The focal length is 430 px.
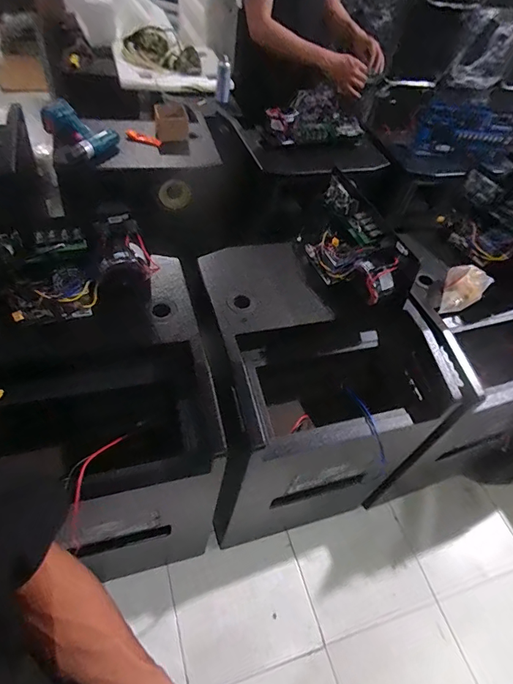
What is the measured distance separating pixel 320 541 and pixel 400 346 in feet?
2.453

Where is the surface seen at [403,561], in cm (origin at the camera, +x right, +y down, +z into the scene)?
(47.1, 70.3, 139.0)

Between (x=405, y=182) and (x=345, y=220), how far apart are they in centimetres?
58.1

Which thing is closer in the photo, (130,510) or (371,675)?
(130,510)

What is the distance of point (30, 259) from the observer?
78.6 cm

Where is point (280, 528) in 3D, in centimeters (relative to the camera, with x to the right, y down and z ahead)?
(7.6, 58.7, 136.1)

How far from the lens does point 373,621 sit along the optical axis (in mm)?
1277

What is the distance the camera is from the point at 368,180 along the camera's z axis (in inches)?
56.10

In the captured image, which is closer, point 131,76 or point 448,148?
point 448,148

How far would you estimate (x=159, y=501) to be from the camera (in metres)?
0.865

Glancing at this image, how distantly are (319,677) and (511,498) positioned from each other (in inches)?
38.62

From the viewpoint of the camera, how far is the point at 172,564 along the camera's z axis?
4.145 ft

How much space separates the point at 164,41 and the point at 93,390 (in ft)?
5.752

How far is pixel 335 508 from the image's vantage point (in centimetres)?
135.9

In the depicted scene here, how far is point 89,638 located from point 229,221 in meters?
1.256

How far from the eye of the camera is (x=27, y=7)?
2.189 meters

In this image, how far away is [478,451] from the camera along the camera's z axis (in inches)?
52.50

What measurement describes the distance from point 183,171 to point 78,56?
0.947 metres

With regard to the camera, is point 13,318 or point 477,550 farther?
point 477,550

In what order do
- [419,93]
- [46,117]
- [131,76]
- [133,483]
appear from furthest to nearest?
[419,93]
[131,76]
[46,117]
[133,483]

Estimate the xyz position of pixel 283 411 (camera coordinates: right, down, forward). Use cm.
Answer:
(6.6, 16.8, 105.1)

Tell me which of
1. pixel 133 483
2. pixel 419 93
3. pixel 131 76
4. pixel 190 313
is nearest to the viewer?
pixel 133 483

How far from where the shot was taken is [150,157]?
121.9 centimetres
